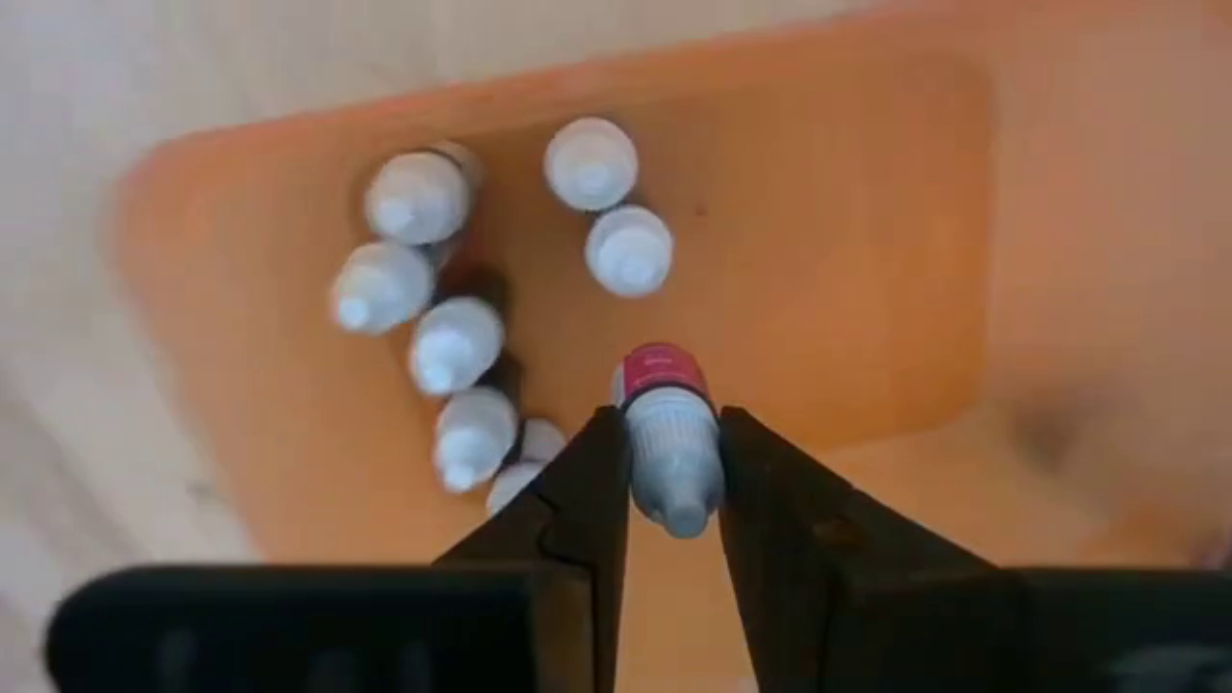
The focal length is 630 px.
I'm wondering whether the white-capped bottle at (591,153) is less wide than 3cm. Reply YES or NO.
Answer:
YES.
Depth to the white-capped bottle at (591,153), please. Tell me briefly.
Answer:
Estimated at 11.8cm.
